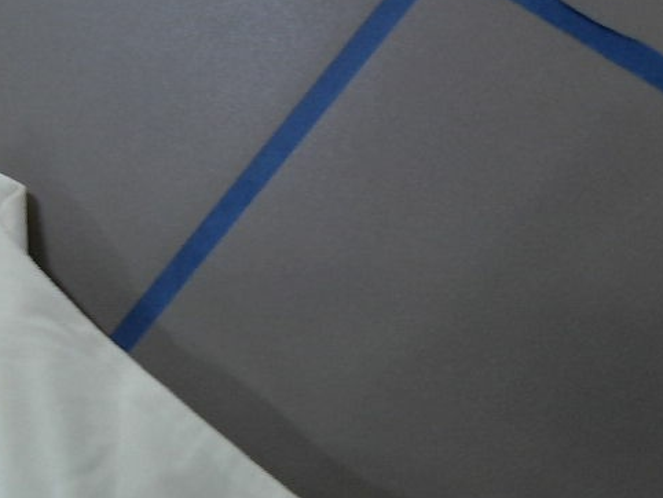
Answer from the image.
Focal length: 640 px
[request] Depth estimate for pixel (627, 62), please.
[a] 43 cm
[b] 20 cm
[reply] b
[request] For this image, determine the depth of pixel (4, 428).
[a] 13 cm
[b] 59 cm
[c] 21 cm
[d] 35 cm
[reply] c
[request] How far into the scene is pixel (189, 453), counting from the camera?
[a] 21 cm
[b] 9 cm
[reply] a
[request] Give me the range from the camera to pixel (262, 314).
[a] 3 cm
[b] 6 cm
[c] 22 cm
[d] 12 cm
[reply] c
